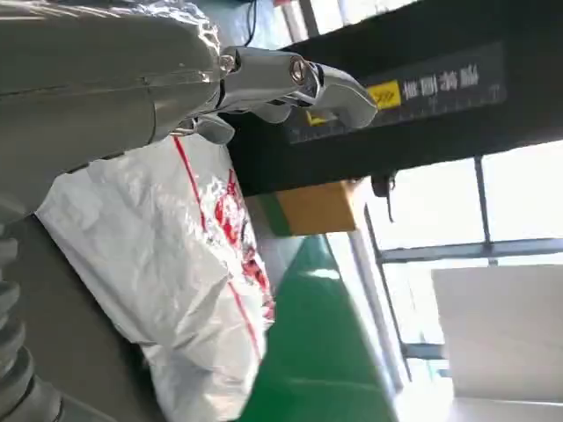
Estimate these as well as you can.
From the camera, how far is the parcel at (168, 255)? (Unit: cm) 25.9 centimetres.
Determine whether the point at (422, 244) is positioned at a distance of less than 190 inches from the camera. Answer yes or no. Yes.
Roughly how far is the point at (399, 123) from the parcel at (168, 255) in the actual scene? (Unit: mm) 245 millimetres.
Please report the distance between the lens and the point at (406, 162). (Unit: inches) 14.8 inches.
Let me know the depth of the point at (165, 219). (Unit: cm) 25.3 centimetres.
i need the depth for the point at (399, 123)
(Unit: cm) 36.1 centimetres.
